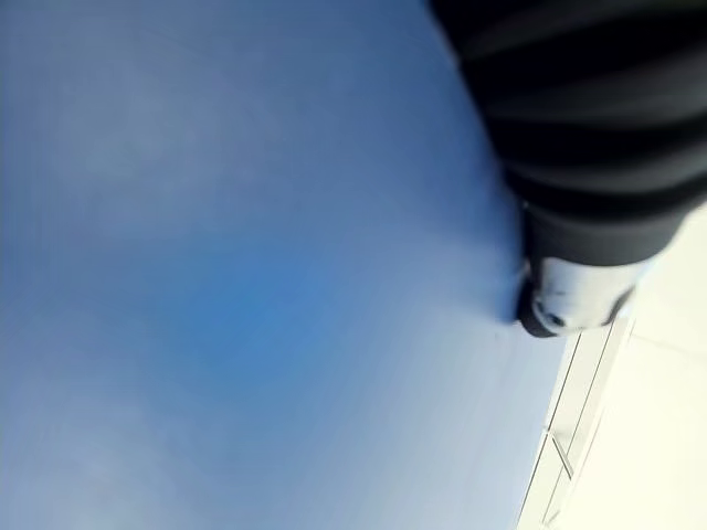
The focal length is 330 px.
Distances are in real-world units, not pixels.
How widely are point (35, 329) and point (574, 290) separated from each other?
0.11 metres

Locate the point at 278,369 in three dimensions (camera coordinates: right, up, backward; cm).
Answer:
(-1.2, -1.3, -4.6)

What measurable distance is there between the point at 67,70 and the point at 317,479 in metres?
0.08

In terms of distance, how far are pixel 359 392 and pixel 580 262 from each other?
66 millimetres

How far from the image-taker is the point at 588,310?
0.367ft

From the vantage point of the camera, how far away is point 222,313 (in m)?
0.04

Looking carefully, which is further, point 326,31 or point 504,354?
point 504,354

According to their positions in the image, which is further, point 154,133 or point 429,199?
point 429,199

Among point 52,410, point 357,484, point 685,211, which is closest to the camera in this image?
point 52,410

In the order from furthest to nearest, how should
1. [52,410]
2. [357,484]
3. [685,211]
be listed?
1. [357,484]
2. [685,211]
3. [52,410]

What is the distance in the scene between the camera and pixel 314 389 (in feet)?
0.17

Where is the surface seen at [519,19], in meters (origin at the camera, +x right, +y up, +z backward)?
(0.025, 0.041, -0.054)

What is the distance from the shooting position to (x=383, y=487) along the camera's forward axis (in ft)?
0.36

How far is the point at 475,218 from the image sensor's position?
99 mm

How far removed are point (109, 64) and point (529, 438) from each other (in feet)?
0.71

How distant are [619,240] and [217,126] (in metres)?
0.09

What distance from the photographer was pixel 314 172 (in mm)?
45

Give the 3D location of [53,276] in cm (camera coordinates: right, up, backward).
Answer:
(-2.6, 0.0, -2.8)

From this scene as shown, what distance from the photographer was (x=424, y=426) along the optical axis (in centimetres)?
10.8

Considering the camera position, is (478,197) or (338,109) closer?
(338,109)

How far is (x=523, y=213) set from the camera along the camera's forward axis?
0.357 feet

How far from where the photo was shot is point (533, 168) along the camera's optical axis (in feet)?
0.30
